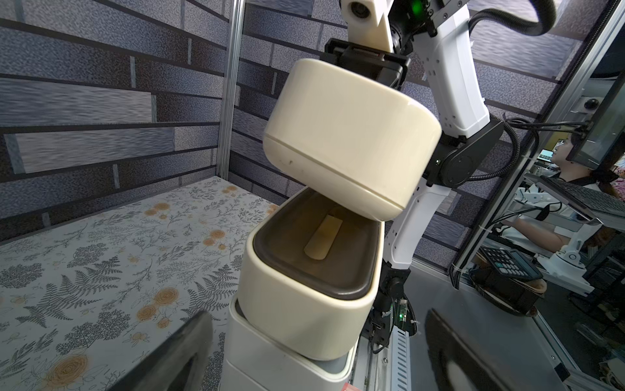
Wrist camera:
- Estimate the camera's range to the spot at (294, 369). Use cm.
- 18.1 cm
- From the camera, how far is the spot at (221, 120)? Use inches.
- 36.7 in
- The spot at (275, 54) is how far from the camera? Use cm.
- 80.2 cm
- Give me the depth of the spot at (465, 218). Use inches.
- 29.1 in
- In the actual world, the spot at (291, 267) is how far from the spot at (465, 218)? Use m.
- 0.774 m
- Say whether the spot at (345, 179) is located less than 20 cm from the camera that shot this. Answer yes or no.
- Yes
